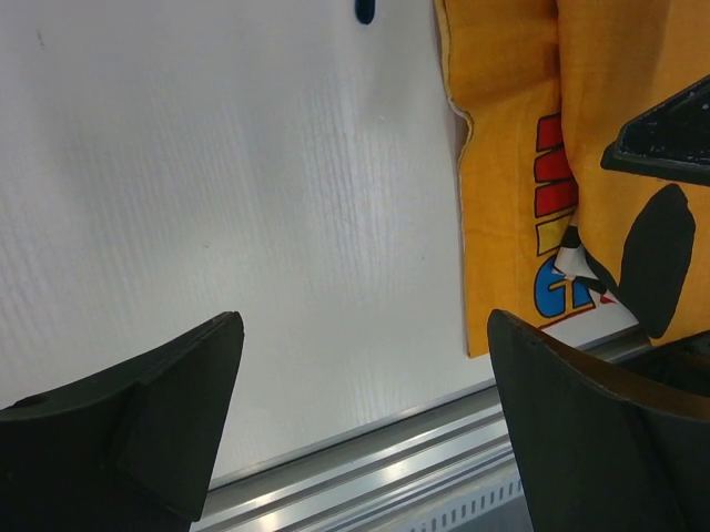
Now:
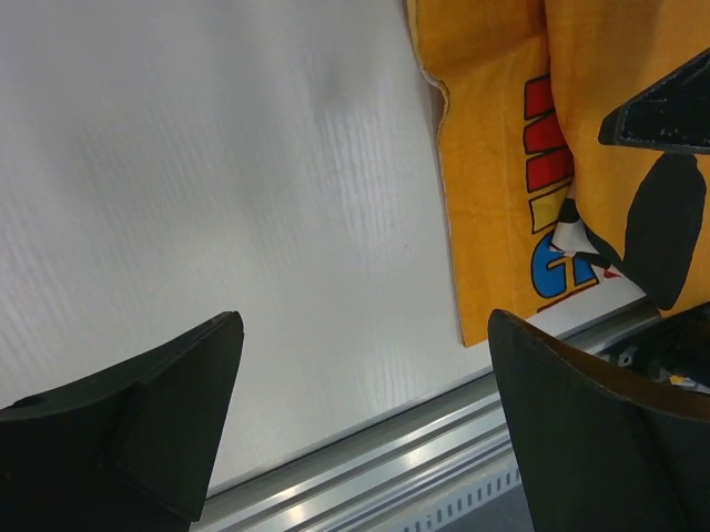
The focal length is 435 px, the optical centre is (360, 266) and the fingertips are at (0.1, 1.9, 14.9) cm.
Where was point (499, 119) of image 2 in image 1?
[514, 149]
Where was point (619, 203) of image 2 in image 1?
[618, 232]
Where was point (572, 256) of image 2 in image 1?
[572, 280]
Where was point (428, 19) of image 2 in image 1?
[459, 58]
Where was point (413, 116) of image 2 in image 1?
[438, 142]
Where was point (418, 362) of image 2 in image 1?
[425, 369]
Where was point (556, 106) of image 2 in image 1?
[565, 142]
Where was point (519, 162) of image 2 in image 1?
[529, 189]
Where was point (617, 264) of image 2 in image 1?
[613, 290]
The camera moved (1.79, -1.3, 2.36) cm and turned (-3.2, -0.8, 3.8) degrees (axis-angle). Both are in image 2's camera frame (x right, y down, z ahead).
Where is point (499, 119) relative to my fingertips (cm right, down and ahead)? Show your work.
Same point in image 1: (514, 149)
Lens distortion: small
With the camera's turn undone = (514, 149) rotated by (3.2, 0.8, -3.8) degrees = (515, 111)
Disparity in x = 515 - 499 = 16 px
Pixels from centre = 515 - 360 = 155 px
Depth = (focal length × move right - pixels from centre × move ahead) / disparity = (435 × 1.79 - 155 × 2.36) / 16 = (778.65 - 365.8) / 16 = 412.85 / 16 = 25.8 cm
Right of the camera = (x - centre x) × depth / focal length = (499 - 360) × 25.8 / 435 = 8.2 cm
Down from the camera = (y - centre y) × depth / focal length = (119 - 266) × 25.8 / 435 = -8.7 cm
Offset = (right, down, depth) - fingertips = (8.2, -8.7, 25.8) - (0.1, 1.9, 14.9) = (8.1, -10.6, 10.9) cm
Between the fingers? no
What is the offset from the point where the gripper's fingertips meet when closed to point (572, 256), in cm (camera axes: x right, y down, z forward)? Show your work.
Same point in image 1: (572, 280)
Lens distortion: small
With the camera's turn undone = (572, 280) rotated by (3.2, 0.8, -3.8) degrees = (579, 241)
Disparity in y = 241 - 256 = -15 px
Pixels from centre = 241 - 266 = -25 px
Depth = (focal length × move down - pixels from centre × move ahead) / disparity = (435 × (-1.3) - (-25) × 2.36) / (-15) = (-565.5 - (-59)) / (-15) = -506.5 / (-15) = 33.8 cm
Right of the camera = (x - centre x) × depth / focal length = (572 - 360) × 33.8 / 435 = 16.5 cm
Down from the camera = (y - centre y) × depth / focal length = (256 - 266) × 33.8 / 435 = -0.8 cm
Offset = (right, down, depth) - fingertips = (16.5, -0.8, 33.8) - (0.1, 1.9, 14.9) = (16.4, -2.7, 18.9) cm
Between the fingers? no
